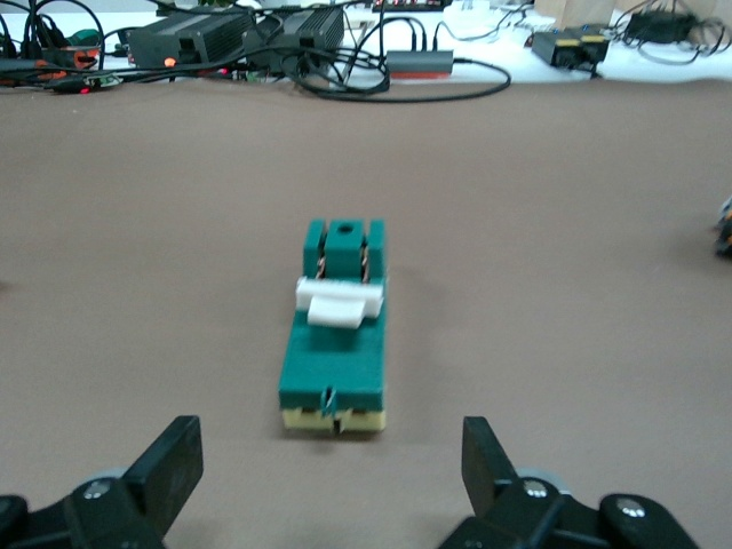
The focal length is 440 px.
Q1. What's the z-distance of point (108,230) from the camera in centimeters? Leave out the unit.
A1. 32.8

Q2. Can you tell me whether point (459,252) or point (120,484) is closer to the camera?
A2. point (120,484)

Q3. Please estimate how far point (459,252) lies from point (108,230). [centimeters] Leave out the unit.
A3. 25.7

Q4. camera to point (351,268) distance pls
[centimeters] Leave out the unit.
A4. 22.2

Q5. How far would I have to move to get from point (351,268) to point (97,430) in a straight line in centimeters? Leave out the unit.
A5. 13.7

